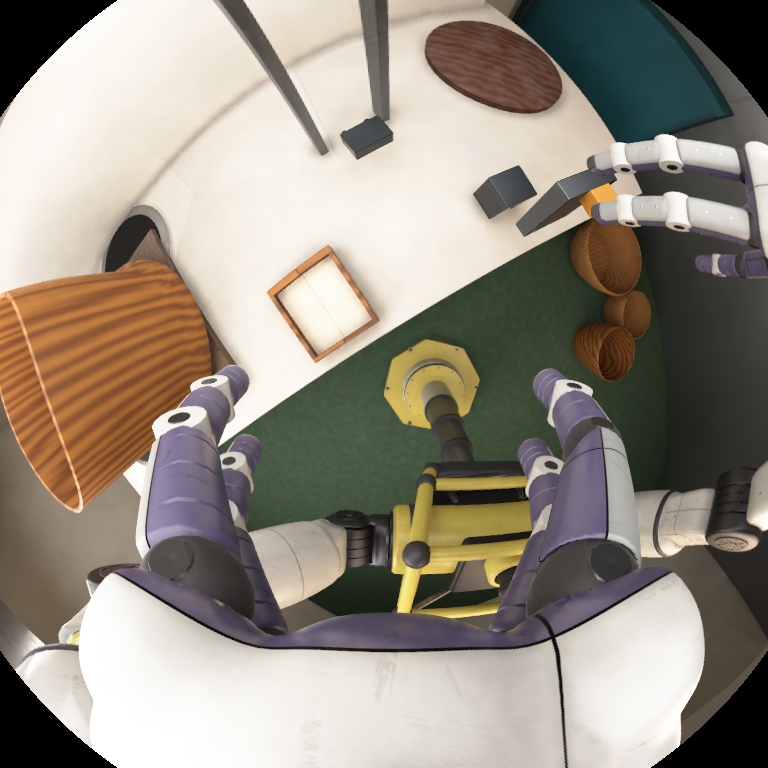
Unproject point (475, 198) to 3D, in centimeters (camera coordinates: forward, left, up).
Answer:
(58.3, -23.3, 47.2)

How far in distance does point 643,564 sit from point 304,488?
3.838 meters

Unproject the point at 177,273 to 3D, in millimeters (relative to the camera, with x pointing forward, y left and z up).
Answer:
(643, 621, 332)

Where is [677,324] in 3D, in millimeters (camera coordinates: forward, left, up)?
(1287, -2264, 459)

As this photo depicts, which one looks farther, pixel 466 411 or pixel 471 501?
pixel 466 411

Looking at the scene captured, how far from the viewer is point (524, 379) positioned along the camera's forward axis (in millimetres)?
1716

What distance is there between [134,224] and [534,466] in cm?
118.9

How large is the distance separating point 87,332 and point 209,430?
1.739 ft

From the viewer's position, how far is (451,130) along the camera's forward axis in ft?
1.684

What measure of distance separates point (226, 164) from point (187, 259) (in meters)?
0.306

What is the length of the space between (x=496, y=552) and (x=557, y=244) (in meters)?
1.781

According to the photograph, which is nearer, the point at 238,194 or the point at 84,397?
the point at 84,397

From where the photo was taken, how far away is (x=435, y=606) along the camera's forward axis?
2766 millimetres

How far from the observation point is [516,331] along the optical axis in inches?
63.38

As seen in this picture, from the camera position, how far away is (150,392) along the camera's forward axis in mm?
481

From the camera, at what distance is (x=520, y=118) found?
47.6cm

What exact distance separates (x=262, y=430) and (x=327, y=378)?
661 mm

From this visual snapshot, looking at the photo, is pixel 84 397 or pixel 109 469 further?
pixel 109 469

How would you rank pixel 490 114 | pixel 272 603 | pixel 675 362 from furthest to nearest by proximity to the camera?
pixel 675 362, pixel 490 114, pixel 272 603

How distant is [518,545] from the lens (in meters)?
0.435

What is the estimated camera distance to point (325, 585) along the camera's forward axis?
43.8cm

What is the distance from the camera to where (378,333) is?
71.4cm

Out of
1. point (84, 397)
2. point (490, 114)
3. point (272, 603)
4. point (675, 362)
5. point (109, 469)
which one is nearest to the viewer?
point (272, 603)
